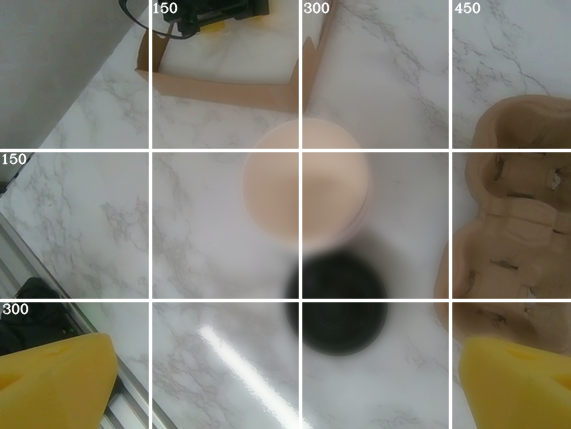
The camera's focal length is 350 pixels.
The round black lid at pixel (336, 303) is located 20.4 centimetres from the end effector's fingertips.
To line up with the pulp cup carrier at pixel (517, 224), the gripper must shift right.
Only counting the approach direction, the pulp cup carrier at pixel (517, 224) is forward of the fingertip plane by 17.8 centimetres.
